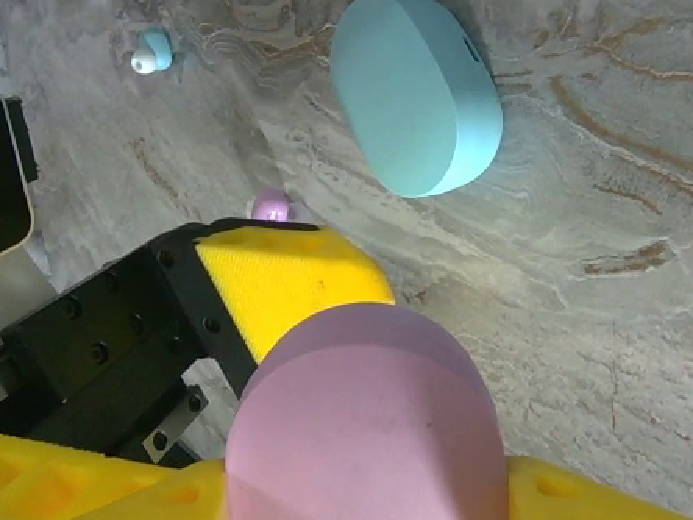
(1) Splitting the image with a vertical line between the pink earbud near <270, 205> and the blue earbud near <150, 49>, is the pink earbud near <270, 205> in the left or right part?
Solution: Right
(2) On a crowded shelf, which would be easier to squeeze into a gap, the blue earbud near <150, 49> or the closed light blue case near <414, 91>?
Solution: The blue earbud
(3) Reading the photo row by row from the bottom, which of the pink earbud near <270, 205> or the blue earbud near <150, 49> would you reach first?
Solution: The pink earbud
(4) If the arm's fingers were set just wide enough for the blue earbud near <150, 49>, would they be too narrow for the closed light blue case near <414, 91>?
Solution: Yes
